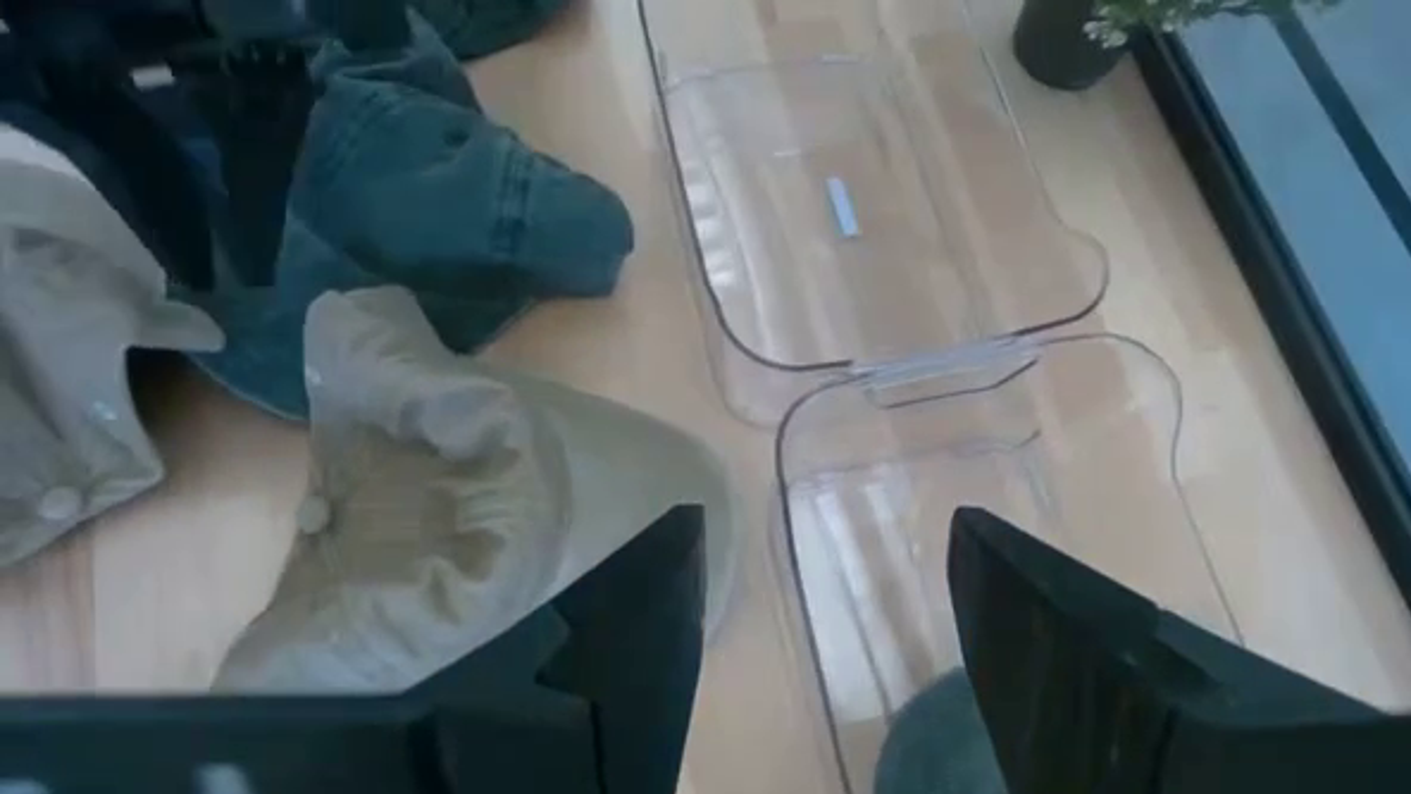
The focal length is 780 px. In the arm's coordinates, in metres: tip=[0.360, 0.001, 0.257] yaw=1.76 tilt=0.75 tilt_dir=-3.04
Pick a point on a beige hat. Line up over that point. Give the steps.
Beige hat: at (86, 311)
Going straight down, the gripper lands at: (736, 682)
Offset right in the picture ≈ -0.268 m
Offset up in the picture ≈ 0.134 m
Picture right, in the arm's axes = (cos(yaw), sin(yaw)) = (cos(1.76), sin(1.76)) = (-0.188, 0.982)
Picture up, in the arm's axes = (-sin(yaw), cos(yaw)) = (-0.982, -0.188)
Move = offset right × picture right + offset up × picture up = -0.268 × (-0.188, 0.982) + 0.134 × (-0.982, -0.188) = (-0.081, -0.288) m
Target = tip + move = (0.360, 0.001) + (-0.081, -0.288) = (0.279, -0.287) m
Distance to move = √((-0.081)² + (-0.288)²) = 0.299 m
Already lined up (within 0.02 m)? 0.299 ≥ 0.02, so no
